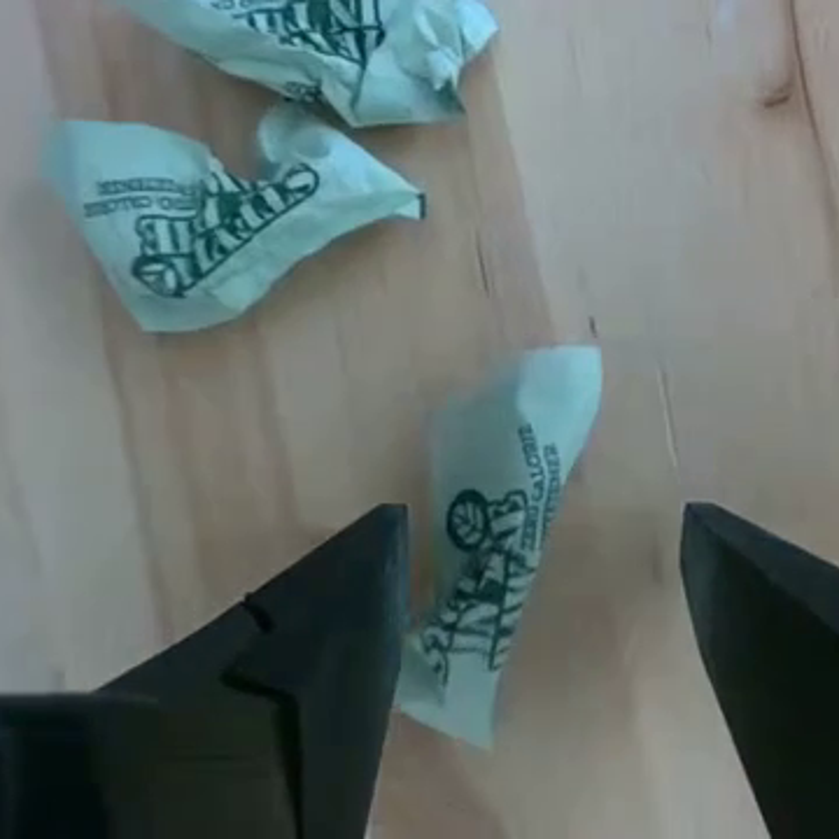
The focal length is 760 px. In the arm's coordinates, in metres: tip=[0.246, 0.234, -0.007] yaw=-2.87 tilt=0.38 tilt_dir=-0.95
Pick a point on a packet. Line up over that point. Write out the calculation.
Packet: at (511, 429)
Going straight down, the gripper lands at: (563, 539)
Gap right in the image ≈ -0.007 m
Gap up in the image ≈ 0.016 m
Image right, in the arm's axes = (cos(yaw), sin(yaw)) = (cos(-2.87), sin(-2.87)) = (-0.963, -0.268)
Image up, in the arm's axes = (-sin(yaw), cos(yaw)) = (0.268, -0.963)
Move = gap right × image right + gap up × image up = -0.007 × (-0.963, -0.268) + 0.016 × (0.268, -0.963) = (0.011, -0.014) m
Goal = tip + move = (0.246, 0.234) + (0.011, -0.014) = (0.257, 0.220) m
Distance to move = √(0.011² + (-0.014)²) = 0.018 m
Already lined up (within 0.02 m)? 0.018 < 0.02, so yes
